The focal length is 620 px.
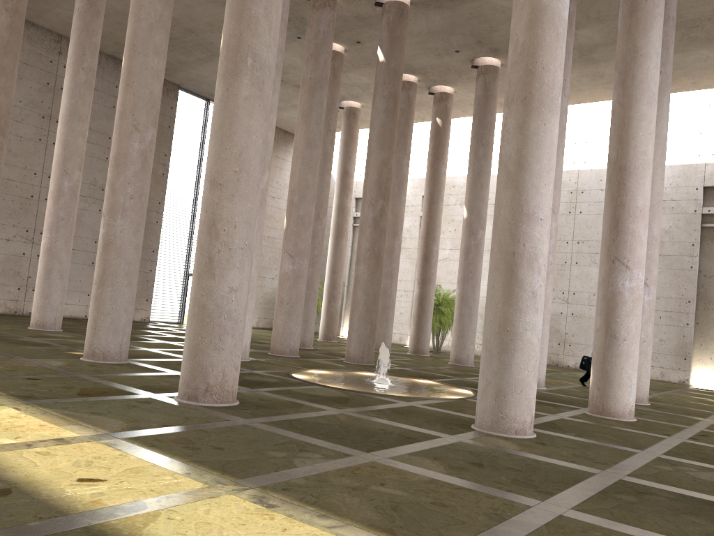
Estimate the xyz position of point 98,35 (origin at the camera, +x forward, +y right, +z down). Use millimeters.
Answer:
(18006, -7523, -6772)

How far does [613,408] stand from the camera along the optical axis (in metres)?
11.1

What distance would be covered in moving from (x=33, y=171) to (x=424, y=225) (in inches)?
575

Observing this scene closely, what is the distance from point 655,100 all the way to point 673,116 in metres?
14.2

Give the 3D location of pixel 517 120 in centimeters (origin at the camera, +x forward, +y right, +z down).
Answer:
(866, 224, -207)

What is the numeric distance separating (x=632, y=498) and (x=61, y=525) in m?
4.81

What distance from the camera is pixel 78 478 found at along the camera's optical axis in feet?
15.2

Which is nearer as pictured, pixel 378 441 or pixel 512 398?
pixel 378 441

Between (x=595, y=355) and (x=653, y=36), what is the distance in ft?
19.9

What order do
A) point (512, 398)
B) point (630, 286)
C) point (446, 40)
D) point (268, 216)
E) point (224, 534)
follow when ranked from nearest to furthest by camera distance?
point (224, 534), point (512, 398), point (630, 286), point (446, 40), point (268, 216)

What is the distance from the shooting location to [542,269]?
8522 mm

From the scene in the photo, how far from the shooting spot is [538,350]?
8.51 metres

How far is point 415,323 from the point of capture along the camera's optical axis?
23704 millimetres

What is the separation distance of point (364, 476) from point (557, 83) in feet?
20.0

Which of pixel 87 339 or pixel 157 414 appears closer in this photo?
pixel 157 414

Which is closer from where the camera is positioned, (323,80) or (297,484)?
(297,484)

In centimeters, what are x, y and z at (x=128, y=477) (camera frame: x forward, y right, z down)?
(478, -177, 162)

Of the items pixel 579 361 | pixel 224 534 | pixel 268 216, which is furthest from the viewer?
pixel 268 216

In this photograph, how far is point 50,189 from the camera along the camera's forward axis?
17.4m

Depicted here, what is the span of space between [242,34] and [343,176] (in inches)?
726

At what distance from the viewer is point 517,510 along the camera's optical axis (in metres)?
4.98

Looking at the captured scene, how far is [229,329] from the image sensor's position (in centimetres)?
836

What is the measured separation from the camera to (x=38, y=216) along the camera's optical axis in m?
22.7
